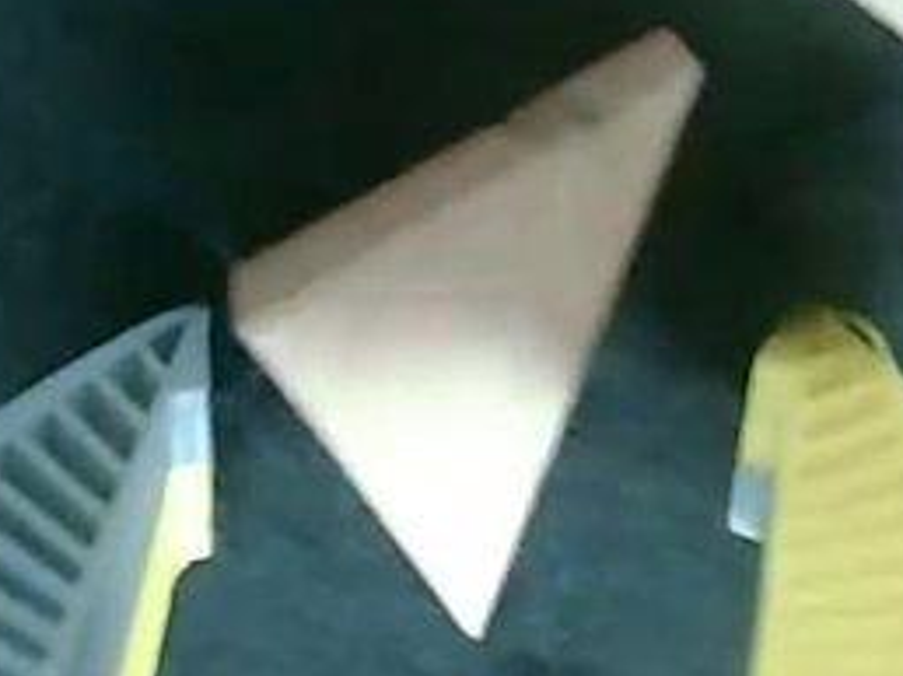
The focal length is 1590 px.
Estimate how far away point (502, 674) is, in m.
0.14
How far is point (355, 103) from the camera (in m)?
0.11
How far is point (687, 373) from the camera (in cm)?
12.5
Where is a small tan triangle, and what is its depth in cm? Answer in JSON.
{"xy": [463, 323], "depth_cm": 11.9}
